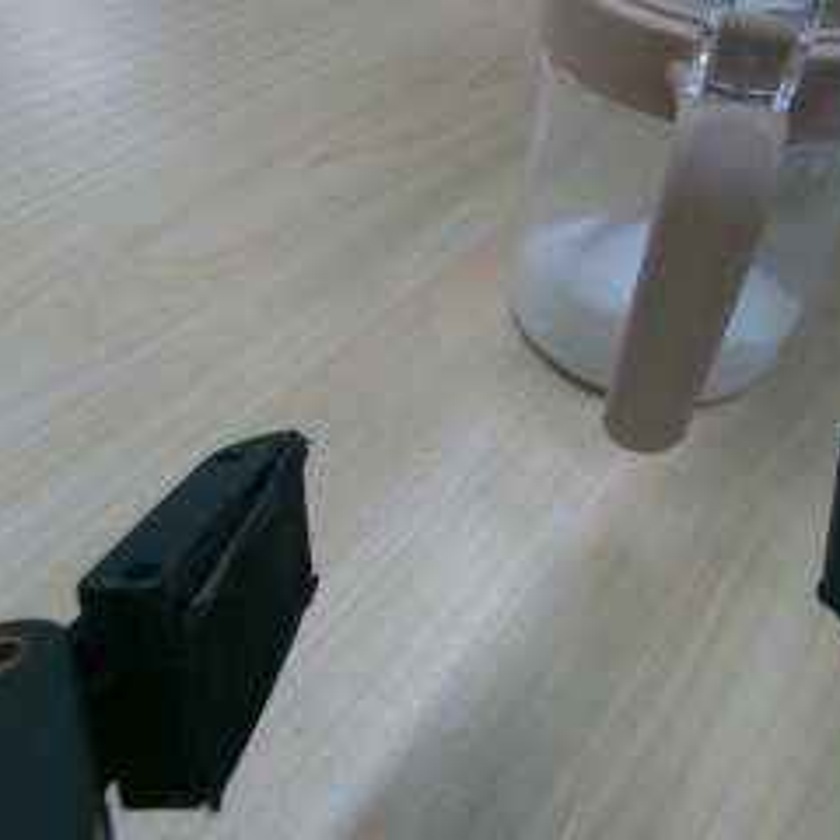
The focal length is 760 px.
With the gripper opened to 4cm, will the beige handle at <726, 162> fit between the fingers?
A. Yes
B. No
A
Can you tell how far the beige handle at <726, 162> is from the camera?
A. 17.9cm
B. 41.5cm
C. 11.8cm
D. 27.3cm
C
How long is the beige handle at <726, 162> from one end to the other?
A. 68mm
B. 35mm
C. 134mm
A
